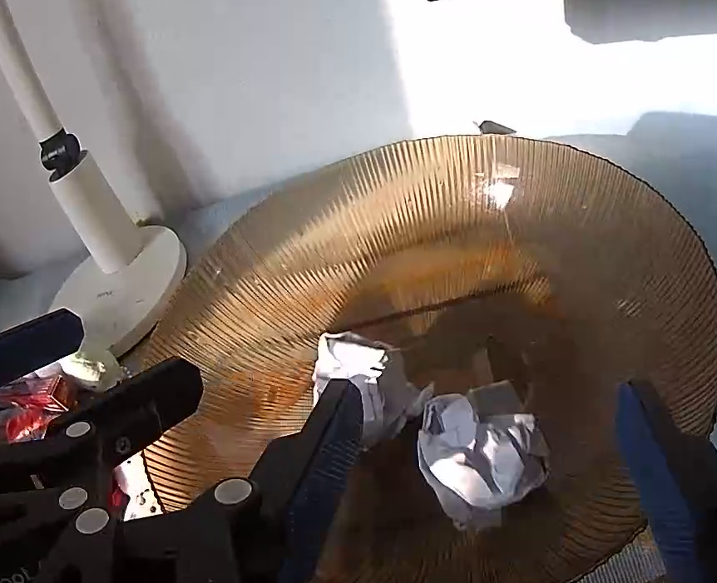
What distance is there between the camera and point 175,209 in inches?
18.82

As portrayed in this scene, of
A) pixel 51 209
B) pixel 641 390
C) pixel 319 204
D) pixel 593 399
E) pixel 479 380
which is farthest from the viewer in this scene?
pixel 51 209

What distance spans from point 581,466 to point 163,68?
412 millimetres

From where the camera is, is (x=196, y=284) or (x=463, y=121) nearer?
(x=196, y=284)

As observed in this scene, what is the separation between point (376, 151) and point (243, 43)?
0.17 m

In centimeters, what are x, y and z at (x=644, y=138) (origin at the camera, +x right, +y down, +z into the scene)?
(23.5, -12.9, 36.7)

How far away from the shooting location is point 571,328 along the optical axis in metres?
0.26

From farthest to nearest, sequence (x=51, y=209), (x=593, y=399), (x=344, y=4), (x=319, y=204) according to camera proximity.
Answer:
(x=51, y=209) → (x=344, y=4) → (x=319, y=204) → (x=593, y=399)

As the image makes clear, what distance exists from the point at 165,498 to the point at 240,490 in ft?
0.43

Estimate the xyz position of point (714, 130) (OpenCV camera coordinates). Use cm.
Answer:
(29.9, -13.9, 34.6)

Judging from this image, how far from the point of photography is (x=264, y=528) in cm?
7.7

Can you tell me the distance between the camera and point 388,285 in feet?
1.07

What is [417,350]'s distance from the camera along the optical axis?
0.943 feet

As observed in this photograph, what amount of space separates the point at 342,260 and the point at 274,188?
0.510 feet

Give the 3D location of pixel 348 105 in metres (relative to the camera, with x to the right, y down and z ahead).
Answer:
(-0.013, -0.153, 0.410)

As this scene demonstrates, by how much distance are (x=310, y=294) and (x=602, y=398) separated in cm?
18.6

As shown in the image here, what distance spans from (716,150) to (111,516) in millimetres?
442

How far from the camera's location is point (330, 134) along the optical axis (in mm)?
428

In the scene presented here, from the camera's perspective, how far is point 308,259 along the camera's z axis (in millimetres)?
324

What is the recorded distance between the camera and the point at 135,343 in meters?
0.36

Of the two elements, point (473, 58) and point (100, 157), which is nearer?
point (473, 58)

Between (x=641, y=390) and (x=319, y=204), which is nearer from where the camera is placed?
(x=641, y=390)

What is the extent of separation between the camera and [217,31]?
362mm
